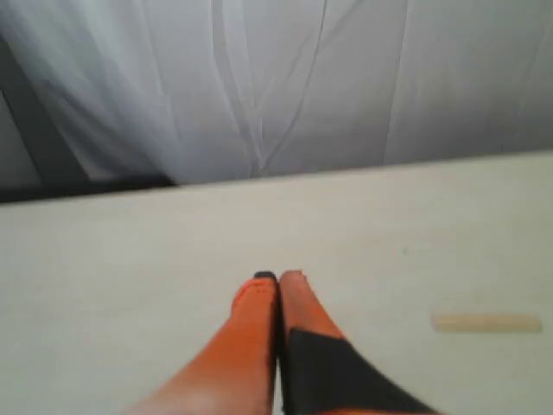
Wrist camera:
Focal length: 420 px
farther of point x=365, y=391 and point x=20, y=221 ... Point x=20, y=221
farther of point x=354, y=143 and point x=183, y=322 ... Point x=354, y=143
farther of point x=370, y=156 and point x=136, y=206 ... Point x=370, y=156
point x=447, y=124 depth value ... 826 mm
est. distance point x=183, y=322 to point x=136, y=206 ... 233 mm
